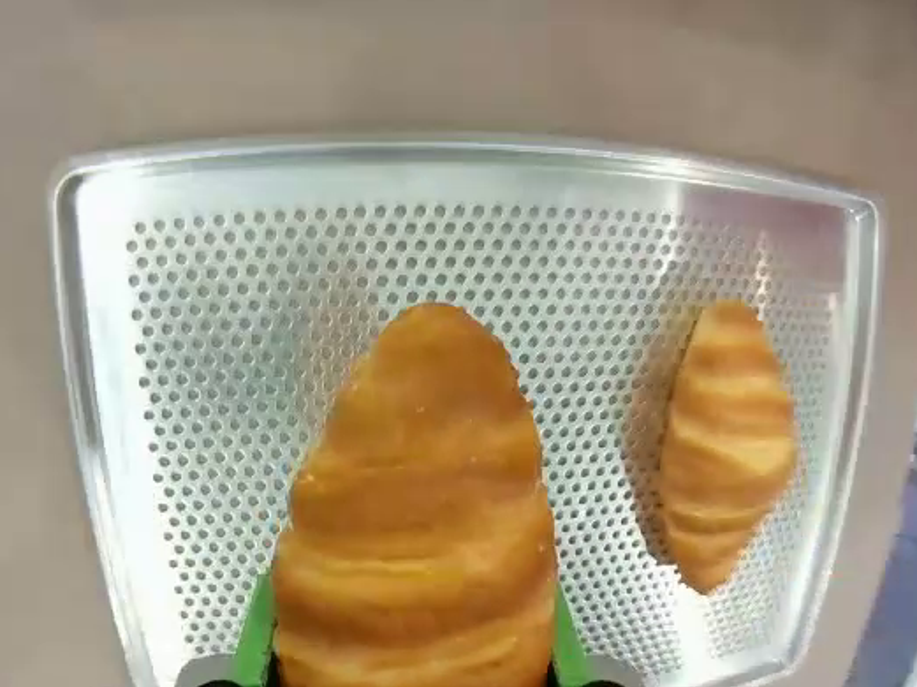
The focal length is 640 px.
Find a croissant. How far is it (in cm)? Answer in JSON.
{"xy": [416, 559], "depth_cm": 10.1}
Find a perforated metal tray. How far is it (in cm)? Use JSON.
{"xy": [233, 270], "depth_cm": 24.4}
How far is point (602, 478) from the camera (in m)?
0.297
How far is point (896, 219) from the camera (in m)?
0.285
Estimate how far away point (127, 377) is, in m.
0.248
